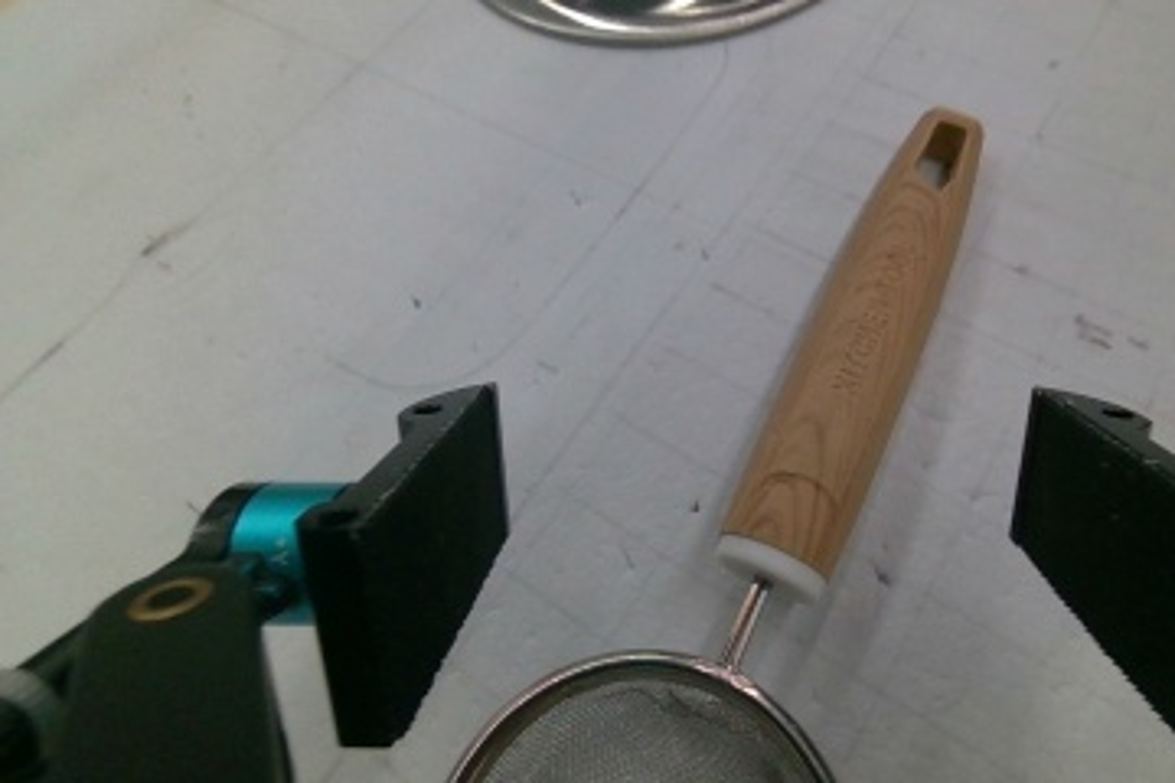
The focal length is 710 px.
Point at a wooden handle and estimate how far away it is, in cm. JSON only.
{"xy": [866, 334], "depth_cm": 14.0}
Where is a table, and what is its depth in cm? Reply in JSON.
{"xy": [246, 181], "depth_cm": 19.3}
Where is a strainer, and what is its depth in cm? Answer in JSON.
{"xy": [824, 432], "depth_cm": 13.0}
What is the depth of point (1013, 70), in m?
0.192
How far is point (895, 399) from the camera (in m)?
0.139
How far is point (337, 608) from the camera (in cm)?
6.6
